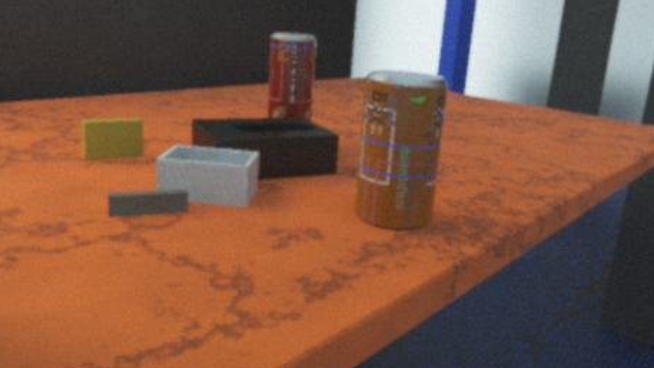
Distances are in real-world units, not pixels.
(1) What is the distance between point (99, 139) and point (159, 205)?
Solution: Roughly 6.9 inches.
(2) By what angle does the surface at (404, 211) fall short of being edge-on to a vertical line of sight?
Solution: Roughly 0°.
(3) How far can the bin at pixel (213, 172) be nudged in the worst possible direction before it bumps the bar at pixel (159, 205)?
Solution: Roughly 0.6 inches.
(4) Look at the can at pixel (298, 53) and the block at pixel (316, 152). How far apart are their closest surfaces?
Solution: Roughly 0.3 inches.
